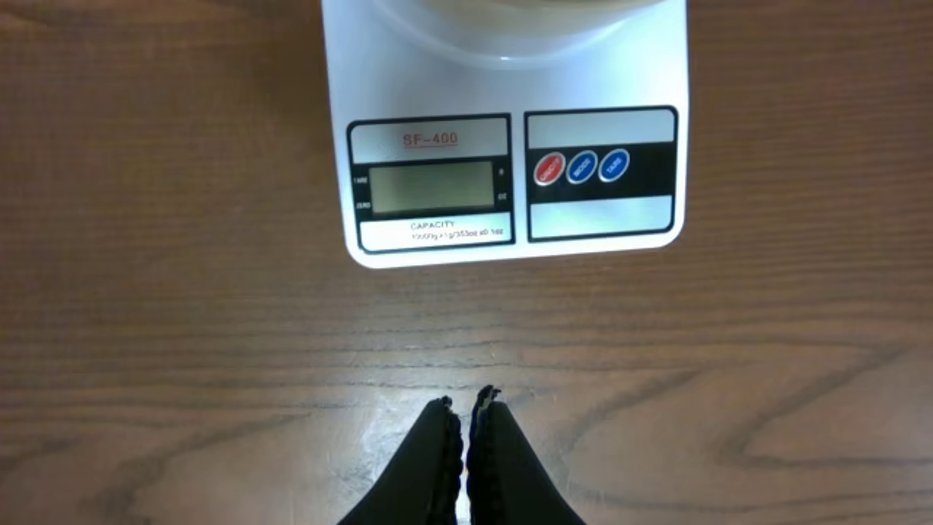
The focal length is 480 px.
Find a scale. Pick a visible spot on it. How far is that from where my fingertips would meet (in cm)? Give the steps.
Where the fingertips would meet: at (466, 430), depth ≈ 9.5 cm
Scale: at (513, 150), depth ≈ 20.2 cm
Forward = object depth − fingertip depth = 20.2 − 9.5 = 10.7 cm
Right of the fingertips ≈ 1.9 cm
Down from the fingertips ≈ -8.1 cm
Straight-line distance = √(forward² + right² + down²) = √(10.7² + 1.9² + (-8.1)²) = 13.6 cm
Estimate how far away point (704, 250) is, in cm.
23.3
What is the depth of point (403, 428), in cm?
22.8
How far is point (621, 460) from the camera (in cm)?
23.9
